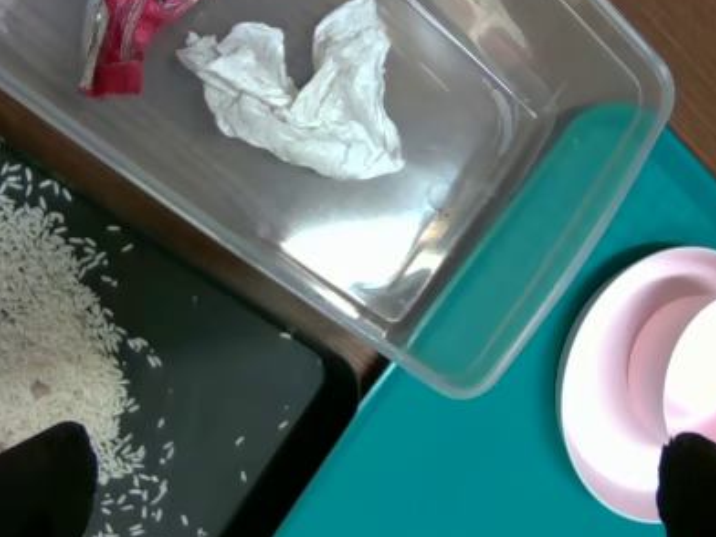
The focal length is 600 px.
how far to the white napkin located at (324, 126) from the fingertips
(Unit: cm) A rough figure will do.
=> Close to 23 centimetres.
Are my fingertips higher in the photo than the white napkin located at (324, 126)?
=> No.
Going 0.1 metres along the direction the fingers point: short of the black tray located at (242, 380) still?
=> Yes.
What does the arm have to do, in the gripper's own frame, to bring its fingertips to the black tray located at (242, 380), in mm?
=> Shift 77 millimetres left, 139 millimetres down and 191 millimetres forward.
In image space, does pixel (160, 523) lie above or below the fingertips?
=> In the photo, pixel (160, 523) is below the fingertips.
